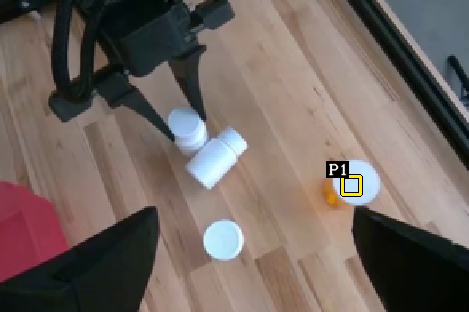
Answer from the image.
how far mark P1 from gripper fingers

21.2 cm

